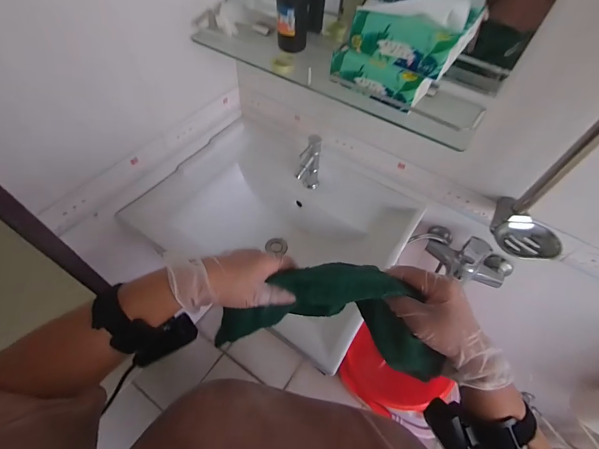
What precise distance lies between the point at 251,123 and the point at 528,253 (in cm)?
73.0

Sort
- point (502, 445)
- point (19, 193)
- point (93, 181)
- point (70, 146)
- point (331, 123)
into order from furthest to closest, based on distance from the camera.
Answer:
point (331, 123)
point (93, 181)
point (70, 146)
point (19, 193)
point (502, 445)

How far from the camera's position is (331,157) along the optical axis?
31.81 inches

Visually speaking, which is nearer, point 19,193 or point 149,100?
point 19,193

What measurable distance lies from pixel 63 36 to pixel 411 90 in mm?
585

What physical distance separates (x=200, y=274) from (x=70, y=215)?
0.486 meters

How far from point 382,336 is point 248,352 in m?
1.073

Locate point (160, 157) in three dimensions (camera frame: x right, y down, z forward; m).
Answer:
(-0.344, -0.166, 0.750)

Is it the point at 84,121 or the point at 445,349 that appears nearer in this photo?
the point at 445,349

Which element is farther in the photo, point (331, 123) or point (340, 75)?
point (331, 123)

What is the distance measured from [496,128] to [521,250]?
222 millimetres

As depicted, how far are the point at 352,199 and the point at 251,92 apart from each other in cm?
41.2

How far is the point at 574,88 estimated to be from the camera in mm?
429

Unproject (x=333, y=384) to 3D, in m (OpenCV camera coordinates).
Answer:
(0.119, 0.551, 1.051)

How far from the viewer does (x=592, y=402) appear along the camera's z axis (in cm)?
92.5

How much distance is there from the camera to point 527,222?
56.2 cm

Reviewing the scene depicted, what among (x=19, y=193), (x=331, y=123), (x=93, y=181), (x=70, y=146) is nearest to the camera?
(x=19, y=193)

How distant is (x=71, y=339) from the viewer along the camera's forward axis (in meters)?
0.290

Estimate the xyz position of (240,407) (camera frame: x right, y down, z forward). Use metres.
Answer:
(-0.055, 0.168, 0.281)

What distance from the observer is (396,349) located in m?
0.347

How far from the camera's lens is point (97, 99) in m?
0.589

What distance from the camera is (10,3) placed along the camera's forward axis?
440 millimetres

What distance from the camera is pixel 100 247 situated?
0.697m
